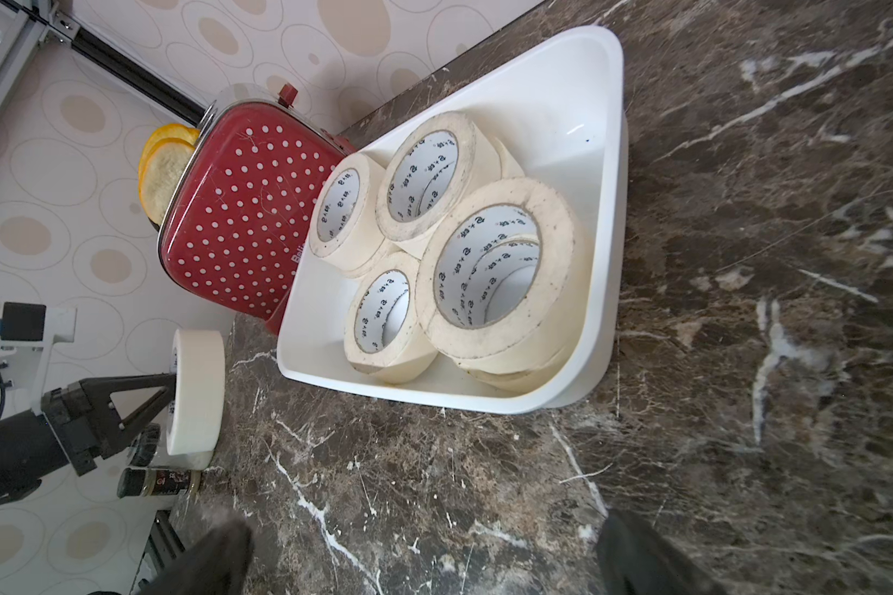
* **end effector to the top art tape roll near (x=504, y=265) axial (cm):** 22
* **the white storage box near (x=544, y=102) sideways correction (cm; positive means right):** 9
* **end effector advance needed to reach the white storage box (cm):** 28
* **fingertip-to-top art tape roll near (x=504, y=265) lateral offset (cm; positive means right):** 6
